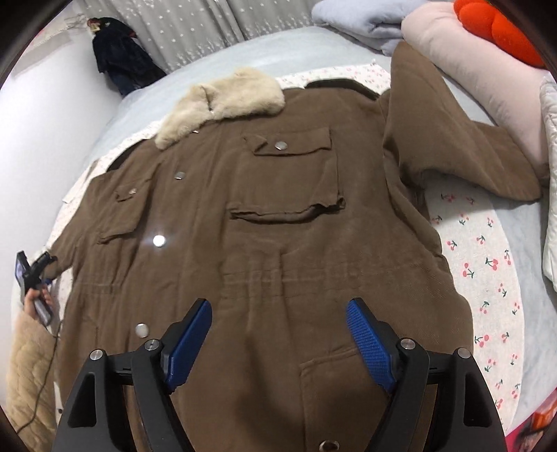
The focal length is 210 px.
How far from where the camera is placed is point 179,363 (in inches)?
2.54

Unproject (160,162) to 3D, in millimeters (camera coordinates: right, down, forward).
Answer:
(-204, -139, 310)

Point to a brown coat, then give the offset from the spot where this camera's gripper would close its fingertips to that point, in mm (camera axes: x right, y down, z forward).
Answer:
[278,243], offset (-2, -37, 59)

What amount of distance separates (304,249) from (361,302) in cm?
8.3

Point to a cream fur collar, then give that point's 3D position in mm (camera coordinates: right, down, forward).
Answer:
[222, 104], at (-101, -249, 315)

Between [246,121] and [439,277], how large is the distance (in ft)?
1.056

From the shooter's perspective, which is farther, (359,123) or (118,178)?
(118,178)

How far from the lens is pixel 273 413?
0.399 feet

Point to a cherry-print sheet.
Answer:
[487,264]

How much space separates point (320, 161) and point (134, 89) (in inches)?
98.77

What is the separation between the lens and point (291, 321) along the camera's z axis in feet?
0.494

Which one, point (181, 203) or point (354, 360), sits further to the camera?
point (181, 203)

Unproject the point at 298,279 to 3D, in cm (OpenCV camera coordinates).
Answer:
(1.4, 2.8, 16.4)

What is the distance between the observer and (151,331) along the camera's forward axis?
174 mm

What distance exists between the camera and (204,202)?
9.31 inches

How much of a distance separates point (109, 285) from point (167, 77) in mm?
1361

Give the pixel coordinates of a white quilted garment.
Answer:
[553, 226]

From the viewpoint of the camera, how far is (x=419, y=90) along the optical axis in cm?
14.0

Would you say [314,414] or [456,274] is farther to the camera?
[456,274]

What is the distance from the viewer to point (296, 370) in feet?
0.437

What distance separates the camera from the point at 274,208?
0.207 metres
